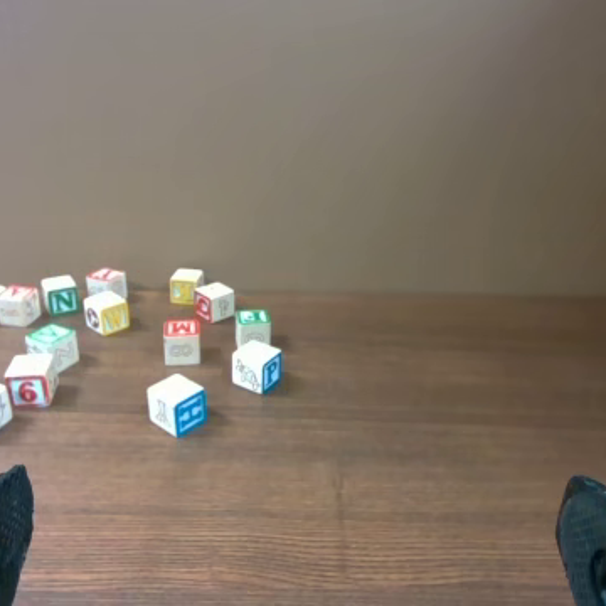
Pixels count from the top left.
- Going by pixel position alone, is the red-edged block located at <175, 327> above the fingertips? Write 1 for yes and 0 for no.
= 1
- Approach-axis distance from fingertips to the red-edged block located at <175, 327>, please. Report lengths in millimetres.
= 359
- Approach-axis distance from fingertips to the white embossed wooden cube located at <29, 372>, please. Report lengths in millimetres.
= 281
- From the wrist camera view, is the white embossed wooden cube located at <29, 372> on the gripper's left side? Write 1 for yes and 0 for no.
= 1
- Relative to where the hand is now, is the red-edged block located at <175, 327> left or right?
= left
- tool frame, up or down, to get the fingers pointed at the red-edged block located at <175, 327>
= down
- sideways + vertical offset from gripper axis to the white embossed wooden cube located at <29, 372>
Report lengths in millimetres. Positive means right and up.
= -205, -150
